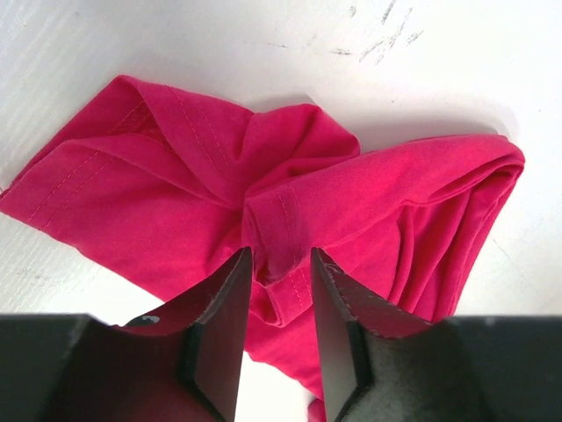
Operator: how much further is the surface at (281,349) than the surface at (451,161) from the cam
Answer in cm.
Robot: 4.8
Operator: I need to know if the surface at (272,187) is closer than 10 cm to the camera. (yes/no)
Robot: no
Operator: What's the distance from my viewpoint to the surface at (298,291), in cm?
Robot: 17.9
Operator: The surface at (110,81) closer than 29 cm to the lens? (yes/no)
Robot: yes
Operator: Where along the depth axis is the surface at (210,363), counting from the camera, in cm?
Robot: 7.5
